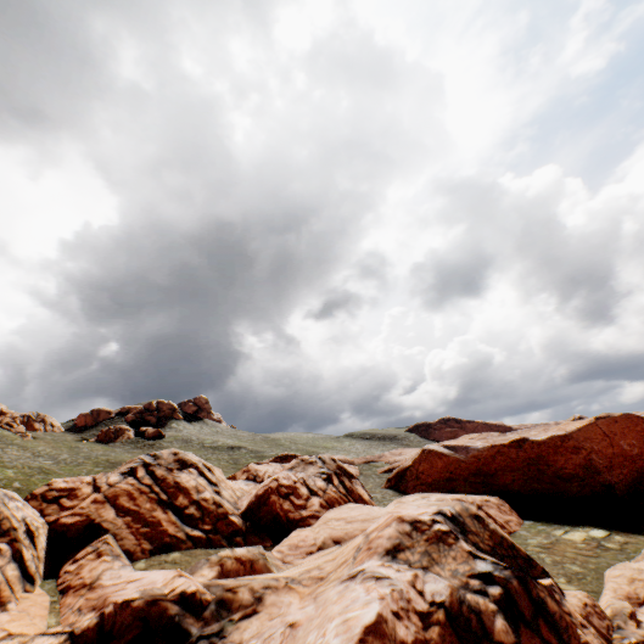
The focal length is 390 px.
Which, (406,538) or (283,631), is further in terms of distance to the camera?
(406,538)

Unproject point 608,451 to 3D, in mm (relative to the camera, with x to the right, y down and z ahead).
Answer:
(31859, 14654, 44315)

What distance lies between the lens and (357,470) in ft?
192

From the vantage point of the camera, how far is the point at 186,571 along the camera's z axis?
20.8 m

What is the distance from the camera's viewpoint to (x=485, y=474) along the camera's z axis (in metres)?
46.6

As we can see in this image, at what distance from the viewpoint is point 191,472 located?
3476 centimetres

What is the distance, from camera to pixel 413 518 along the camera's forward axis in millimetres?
17915

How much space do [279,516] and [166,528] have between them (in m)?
9.08

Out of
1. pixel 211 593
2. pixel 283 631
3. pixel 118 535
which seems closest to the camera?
pixel 283 631

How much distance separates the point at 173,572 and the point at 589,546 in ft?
104

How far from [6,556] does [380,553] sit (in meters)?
20.9

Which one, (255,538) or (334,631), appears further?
(255,538)

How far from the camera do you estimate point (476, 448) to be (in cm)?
4683

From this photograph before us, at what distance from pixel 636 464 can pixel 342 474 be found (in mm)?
33112

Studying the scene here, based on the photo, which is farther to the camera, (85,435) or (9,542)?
(85,435)

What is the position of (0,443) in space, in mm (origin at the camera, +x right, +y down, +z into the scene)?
(-48147, 18476, 56148)

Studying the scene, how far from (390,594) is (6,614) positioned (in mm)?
20037

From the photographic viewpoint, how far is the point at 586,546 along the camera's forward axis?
31.5 metres

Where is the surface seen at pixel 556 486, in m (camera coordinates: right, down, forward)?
(26.88, 19.12, 45.25)

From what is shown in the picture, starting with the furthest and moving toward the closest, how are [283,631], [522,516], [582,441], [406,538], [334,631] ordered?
[582,441] > [522,516] > [406,538] > [283,631] > [334,631]

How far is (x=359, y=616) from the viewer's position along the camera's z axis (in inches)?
451

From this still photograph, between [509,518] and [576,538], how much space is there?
17.3ft

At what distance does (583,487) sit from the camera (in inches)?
1751
